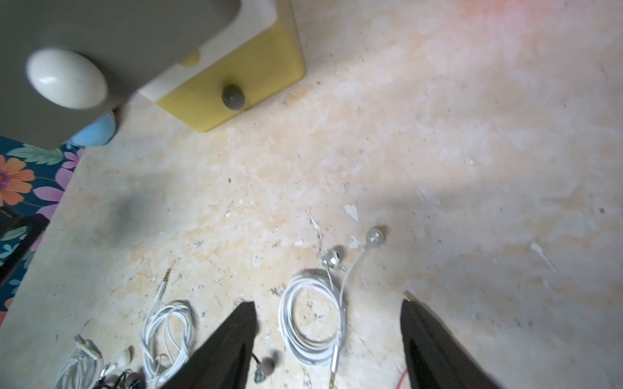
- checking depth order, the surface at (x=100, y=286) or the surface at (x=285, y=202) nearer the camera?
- the surface at (x=285, y=202)
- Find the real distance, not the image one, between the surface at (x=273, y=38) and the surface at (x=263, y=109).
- 8.9 cm
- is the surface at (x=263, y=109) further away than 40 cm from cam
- no
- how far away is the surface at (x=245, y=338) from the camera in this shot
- 8.6 cm
